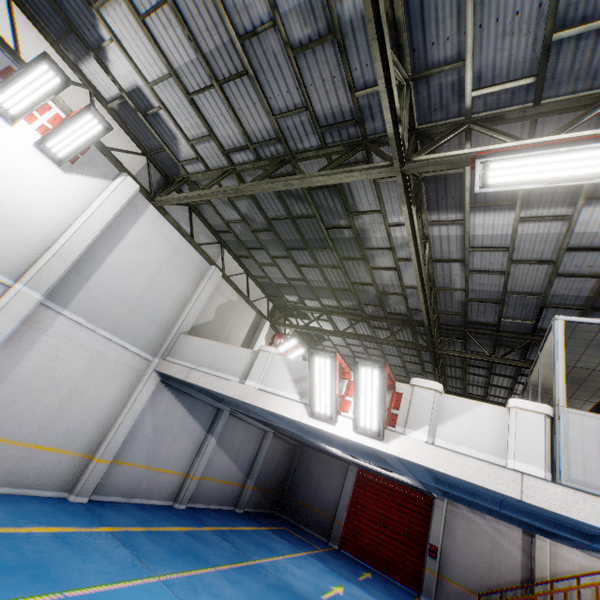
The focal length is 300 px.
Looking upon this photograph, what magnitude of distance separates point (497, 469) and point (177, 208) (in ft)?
35.3

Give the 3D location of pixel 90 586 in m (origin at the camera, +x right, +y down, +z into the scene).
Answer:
(-3.63, 4.96, 5.19)

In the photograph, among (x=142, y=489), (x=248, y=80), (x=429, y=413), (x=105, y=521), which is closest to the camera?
(x=429, y=413)

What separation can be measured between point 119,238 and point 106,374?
3.92m

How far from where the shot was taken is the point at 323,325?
1548 cm

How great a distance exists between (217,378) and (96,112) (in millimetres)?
6989

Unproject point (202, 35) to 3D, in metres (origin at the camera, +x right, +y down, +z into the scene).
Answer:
(-1.86, -5.08, 5.75)

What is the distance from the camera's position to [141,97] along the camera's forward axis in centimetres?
750

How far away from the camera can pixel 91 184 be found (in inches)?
311

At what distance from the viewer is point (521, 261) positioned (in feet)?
24.4

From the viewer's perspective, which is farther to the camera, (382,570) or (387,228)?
(382,570)

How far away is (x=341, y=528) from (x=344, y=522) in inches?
11.1

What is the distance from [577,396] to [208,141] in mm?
11905

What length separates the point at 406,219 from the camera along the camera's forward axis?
6.23 metres

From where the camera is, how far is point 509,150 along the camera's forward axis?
4203mm

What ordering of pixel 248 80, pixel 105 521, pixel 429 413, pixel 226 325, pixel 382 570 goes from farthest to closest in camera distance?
pixel 382 570 → pixel 226 325 → pixel 105 521 → pixel 248 80 → pixel 429 413

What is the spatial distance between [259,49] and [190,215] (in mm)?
6073

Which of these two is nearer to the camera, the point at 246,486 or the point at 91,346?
the point at 91,346

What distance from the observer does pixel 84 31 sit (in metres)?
6.56

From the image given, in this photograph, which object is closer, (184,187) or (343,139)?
(343,139)

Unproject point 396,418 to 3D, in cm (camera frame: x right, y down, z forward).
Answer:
(192, 237, 599)

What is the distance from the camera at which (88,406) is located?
8.30 meters

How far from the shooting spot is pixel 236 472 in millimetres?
13836
